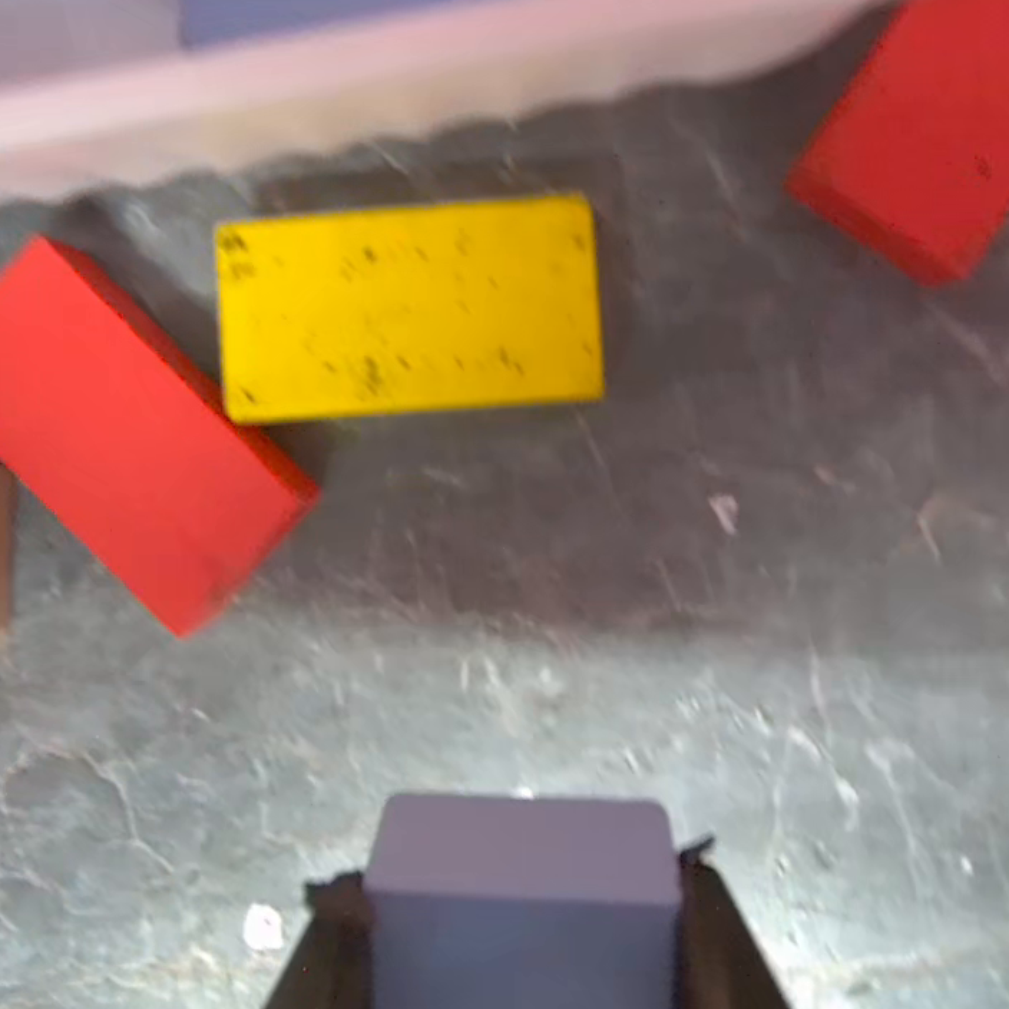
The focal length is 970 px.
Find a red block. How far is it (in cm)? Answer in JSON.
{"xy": [78, 390], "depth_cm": 15.4}
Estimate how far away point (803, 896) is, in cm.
16.0
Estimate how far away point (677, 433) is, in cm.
16.3
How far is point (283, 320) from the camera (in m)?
0.152
